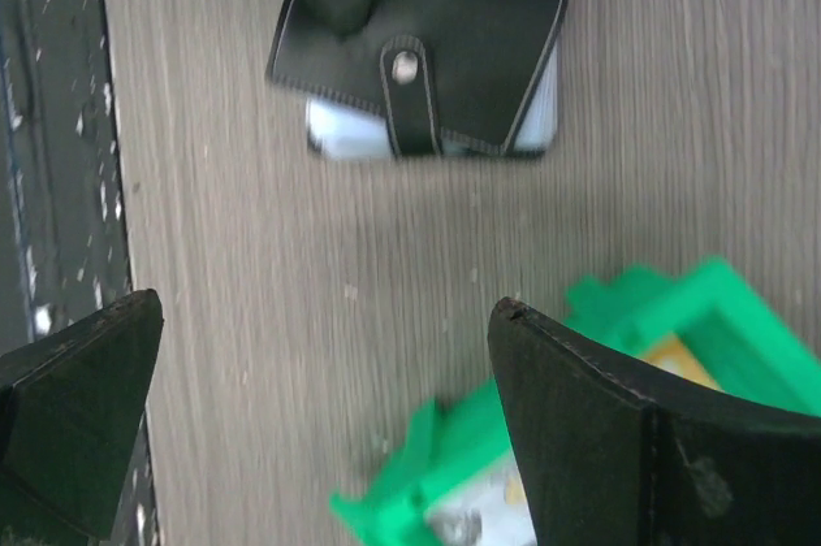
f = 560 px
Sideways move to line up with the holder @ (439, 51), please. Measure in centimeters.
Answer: 4.4 cm to the right
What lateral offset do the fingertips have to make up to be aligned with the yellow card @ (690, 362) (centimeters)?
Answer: 14.6 cm to the right
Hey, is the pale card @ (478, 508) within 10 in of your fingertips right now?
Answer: yes
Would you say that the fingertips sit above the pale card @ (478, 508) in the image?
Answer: yes
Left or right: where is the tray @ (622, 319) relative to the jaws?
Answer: right
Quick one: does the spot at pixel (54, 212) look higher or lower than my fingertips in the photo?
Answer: higher
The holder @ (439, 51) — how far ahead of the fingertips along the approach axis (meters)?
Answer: 0.113 m
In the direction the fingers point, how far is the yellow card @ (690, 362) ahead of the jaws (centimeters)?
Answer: 2.3 cm
